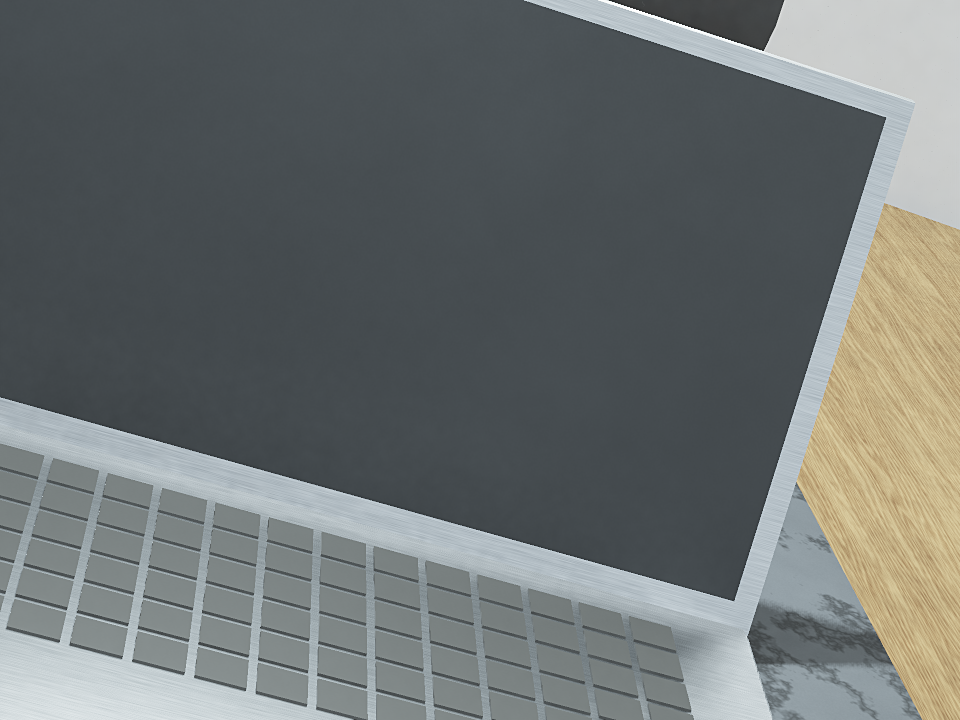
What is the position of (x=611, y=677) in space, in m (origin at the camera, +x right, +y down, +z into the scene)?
(0.044, 0.106, 0.748)

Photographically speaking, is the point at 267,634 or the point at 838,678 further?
the point at 838,678

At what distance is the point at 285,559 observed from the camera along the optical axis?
74.6 cm

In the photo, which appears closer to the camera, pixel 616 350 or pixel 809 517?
pixel 616 350

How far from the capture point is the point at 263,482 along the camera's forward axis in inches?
30.80

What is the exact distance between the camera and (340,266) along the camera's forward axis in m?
0.777

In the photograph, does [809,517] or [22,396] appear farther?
[809,517]

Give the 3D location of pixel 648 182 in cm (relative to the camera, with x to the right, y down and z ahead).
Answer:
(6.0, -6.3, 79.1)

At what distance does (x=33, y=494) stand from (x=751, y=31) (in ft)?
1.521

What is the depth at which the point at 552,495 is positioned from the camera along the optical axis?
798mm

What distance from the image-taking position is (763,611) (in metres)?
0.862

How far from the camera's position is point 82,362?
768 millimetres

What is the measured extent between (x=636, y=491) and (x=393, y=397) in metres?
0.095

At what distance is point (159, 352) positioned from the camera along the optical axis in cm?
77.1

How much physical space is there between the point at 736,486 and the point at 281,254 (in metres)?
0.185

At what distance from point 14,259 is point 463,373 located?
16.0 centimetres

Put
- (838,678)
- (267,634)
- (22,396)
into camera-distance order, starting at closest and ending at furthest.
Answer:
(267,634) → (22,396) → (838,678)

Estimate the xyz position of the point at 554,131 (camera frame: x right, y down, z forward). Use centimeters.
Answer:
(2.6, -8.0, 78.3)

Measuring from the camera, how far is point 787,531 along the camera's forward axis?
0.939m

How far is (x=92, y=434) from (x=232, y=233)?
8.5 centimetres

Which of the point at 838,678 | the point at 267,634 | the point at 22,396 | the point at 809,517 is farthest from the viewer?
the point at 809,517

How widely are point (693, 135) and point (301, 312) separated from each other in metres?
0.152

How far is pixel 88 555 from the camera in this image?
0.708 m
